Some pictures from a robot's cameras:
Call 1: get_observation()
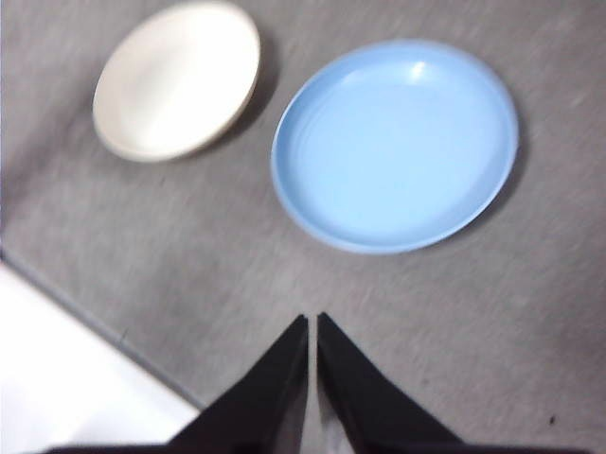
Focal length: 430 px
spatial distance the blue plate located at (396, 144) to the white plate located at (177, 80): 26.5 cm.
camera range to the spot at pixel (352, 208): 36.6 cm.
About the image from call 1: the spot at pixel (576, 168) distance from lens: 32.9 cm.
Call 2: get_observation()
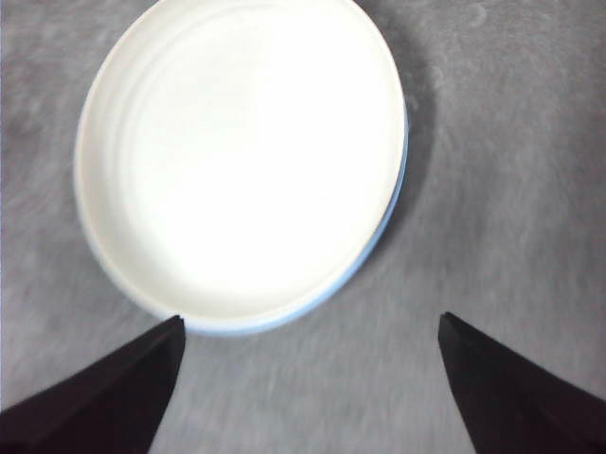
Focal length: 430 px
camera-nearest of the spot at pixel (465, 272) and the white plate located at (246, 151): The spot at pixel (465, 272).
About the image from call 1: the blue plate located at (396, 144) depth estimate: 37.4 cm.
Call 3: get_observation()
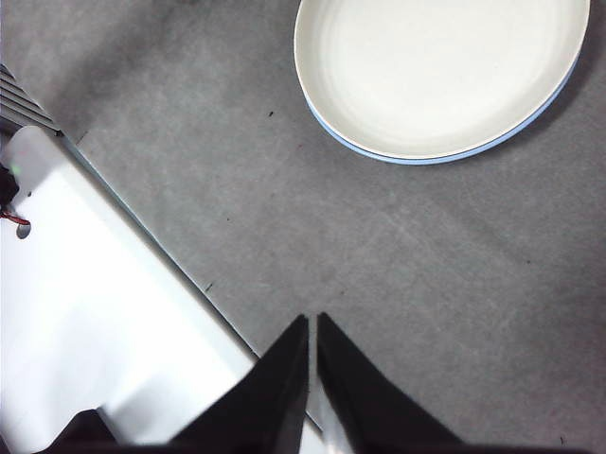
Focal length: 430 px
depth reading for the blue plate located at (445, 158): 29.4 cm.
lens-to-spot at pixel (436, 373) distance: 28.6 cm.
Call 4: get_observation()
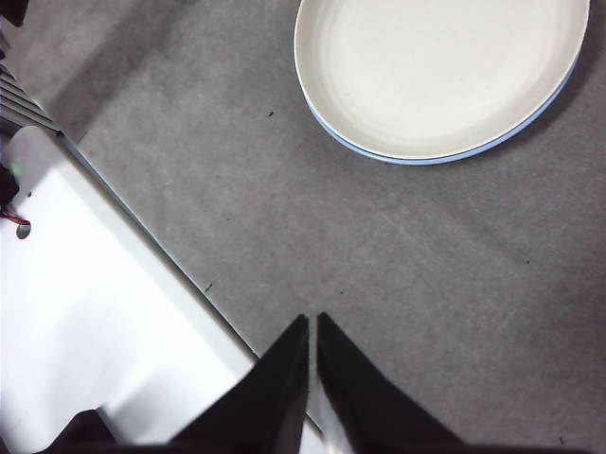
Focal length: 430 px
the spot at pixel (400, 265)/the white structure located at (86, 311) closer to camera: The spot at pixel (400, 265).
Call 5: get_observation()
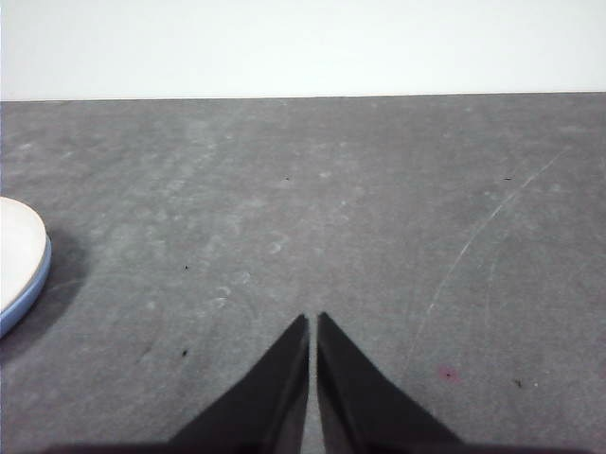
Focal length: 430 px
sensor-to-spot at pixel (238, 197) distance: 43.1 cm.
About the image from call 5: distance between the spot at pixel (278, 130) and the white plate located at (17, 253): 34.7 cm.
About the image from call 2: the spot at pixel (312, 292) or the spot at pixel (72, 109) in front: The spot at pixel (312, 292).
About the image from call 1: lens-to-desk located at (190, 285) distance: 39.2 cm.
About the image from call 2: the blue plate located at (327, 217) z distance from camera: 24.3 cm.
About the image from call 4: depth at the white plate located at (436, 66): 32.3 cm.
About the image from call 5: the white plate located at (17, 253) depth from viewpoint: 33.1 cm.
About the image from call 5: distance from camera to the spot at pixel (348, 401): 7.8 cm.
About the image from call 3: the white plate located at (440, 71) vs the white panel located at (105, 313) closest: The white plate.
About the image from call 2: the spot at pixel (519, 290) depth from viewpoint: 21.1 cm.
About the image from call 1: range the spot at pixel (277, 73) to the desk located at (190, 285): 23.5 cm.
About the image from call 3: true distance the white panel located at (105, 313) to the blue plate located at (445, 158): 31.2 cm.
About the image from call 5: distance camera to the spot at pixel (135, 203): 42.8 cm.
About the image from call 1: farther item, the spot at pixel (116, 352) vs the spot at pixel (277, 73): The spot at pixel (277, 73).
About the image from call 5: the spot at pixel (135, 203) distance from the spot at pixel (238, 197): 10.2 cm.
